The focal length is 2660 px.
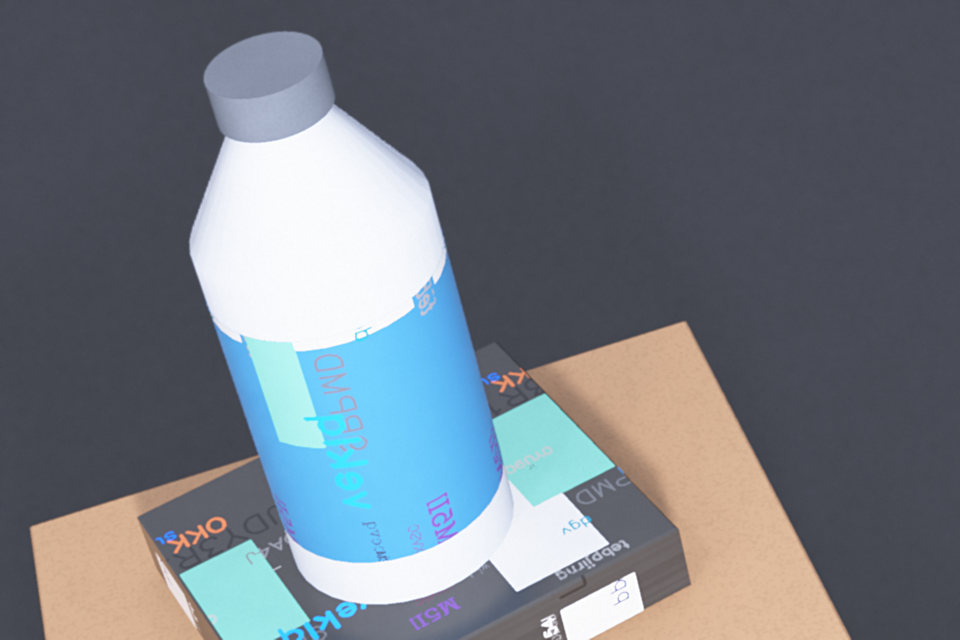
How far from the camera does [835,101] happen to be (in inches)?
47.54

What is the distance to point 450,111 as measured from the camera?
4.167 feet

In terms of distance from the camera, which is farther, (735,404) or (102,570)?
(735,404)

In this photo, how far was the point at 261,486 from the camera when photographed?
30.23 inches

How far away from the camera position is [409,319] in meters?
0.670

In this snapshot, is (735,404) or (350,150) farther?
(735,404)

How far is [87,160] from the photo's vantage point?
1.305 m

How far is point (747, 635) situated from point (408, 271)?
139mm

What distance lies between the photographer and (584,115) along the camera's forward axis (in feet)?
4.076

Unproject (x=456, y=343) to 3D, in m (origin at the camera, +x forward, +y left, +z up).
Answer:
(0.690, 0.006, -0.006)

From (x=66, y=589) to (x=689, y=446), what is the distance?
18.8 cm

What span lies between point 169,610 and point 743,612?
0.169 meters

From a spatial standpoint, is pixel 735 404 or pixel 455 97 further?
pixel 455 97

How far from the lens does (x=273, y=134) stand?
64.6cm

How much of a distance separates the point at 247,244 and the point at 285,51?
0.048 meters

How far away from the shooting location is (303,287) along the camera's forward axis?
65.3 cm

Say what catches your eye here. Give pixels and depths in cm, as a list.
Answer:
- bottle (345, 335): 66.3 cm

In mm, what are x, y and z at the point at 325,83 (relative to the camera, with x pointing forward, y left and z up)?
(650, 38, 58)
